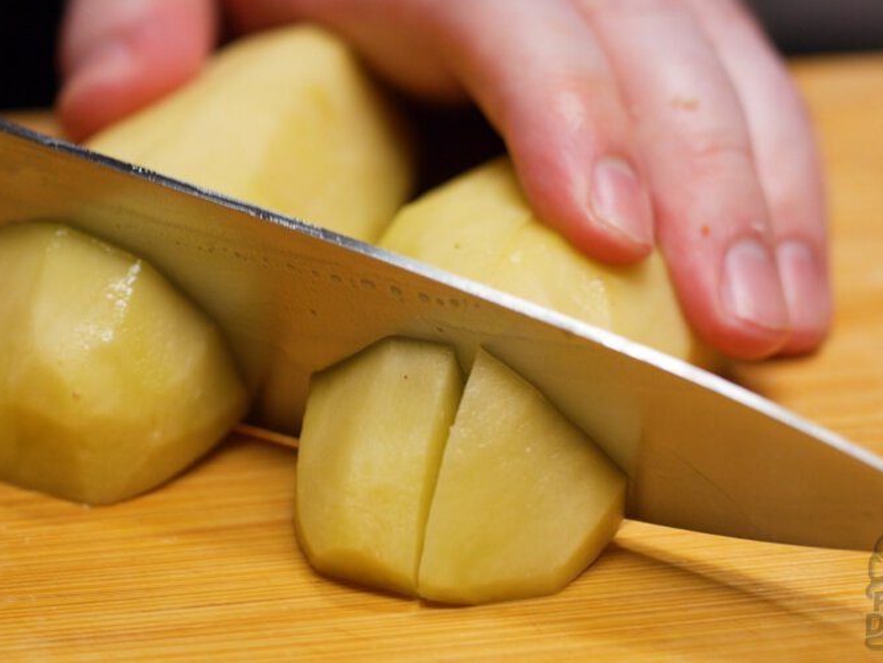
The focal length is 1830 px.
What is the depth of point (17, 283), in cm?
30.9
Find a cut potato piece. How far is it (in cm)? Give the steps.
Position in the image: (538, 260)
Opposite edges: (411, 204), (707, 352)
Size in pixels = √((707 - 411)² + (352 - 204)²) = 331 px
Actual size ≈ 5.6 cm
Depth = focal length · actual size / size in pixels = 1830 · 5.6 / 331 = 31.0 cm
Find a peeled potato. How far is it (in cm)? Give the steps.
Position in the image: (447, 479)
Opposite edges: (302, 437), (616, 527)
Size in pixels = √((616 - 302)² + (527 - 437)²) = 327 px
Actual size ≈ 5.1 cm
Depth = focal length · actual size / size in pixels = 1830 · 5.1 / 327 = 28.5 cm
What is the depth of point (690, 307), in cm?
31.8
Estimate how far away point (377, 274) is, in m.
0.292
